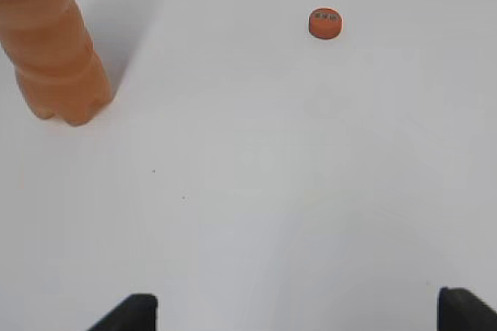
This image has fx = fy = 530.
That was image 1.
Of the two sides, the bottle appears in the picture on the left.
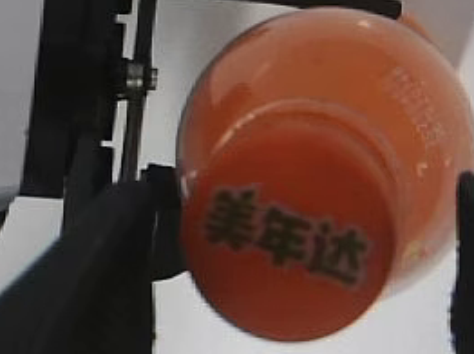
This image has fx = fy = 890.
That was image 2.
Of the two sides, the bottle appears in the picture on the right.
